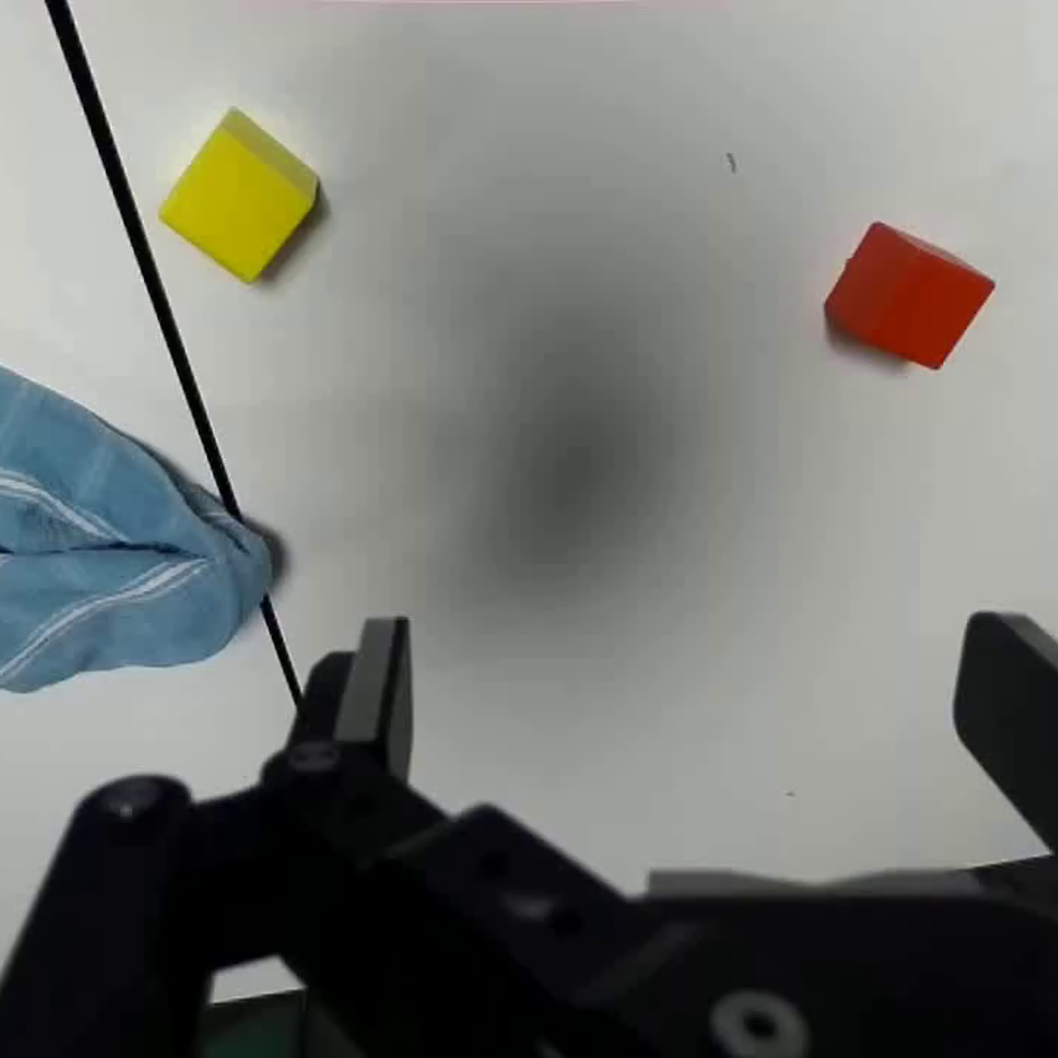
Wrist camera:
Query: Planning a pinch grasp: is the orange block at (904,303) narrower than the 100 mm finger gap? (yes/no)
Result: yes
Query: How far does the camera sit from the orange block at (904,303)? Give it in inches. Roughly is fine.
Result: 19 in
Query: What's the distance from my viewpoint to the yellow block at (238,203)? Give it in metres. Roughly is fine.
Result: 0.44 m
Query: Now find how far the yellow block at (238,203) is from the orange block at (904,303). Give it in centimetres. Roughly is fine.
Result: 32 cm
